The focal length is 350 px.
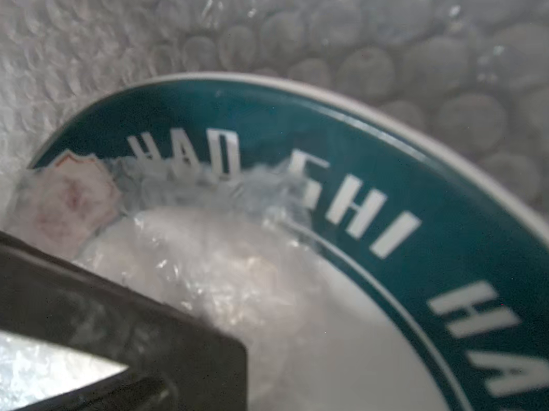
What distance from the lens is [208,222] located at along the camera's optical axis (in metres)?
0.093

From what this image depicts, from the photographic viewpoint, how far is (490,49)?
2.75 inches

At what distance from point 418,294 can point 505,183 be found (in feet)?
0.080

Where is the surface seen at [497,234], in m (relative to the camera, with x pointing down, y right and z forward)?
(0.005, 0.038, 0.068)

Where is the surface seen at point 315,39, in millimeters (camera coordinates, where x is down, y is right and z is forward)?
(-33, 8, 80)

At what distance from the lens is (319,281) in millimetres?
86

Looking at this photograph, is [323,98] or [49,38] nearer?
[323,98]

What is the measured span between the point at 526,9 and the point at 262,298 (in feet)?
0.234

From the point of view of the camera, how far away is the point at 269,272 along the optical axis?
89 millimetres

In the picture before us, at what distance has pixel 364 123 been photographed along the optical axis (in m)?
0.073

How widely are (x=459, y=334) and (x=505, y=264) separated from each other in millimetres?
16

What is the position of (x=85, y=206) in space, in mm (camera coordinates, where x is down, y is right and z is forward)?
(0, -62, 105)

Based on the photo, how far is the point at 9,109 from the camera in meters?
0.125

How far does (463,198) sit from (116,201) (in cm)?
8.9

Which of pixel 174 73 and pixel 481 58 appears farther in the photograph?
pixel 174 73

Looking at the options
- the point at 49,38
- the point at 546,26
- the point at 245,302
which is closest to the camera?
the point at 546,26

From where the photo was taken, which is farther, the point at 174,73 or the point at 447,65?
the point at 174,73

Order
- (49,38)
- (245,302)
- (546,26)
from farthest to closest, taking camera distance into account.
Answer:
(49,38) > (245,302) > (546,26)

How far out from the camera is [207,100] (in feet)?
0.272

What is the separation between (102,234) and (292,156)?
0.066 metres

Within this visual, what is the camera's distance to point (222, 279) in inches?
3.61

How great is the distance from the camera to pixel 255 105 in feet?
0.260

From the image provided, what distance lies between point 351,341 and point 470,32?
0.062m
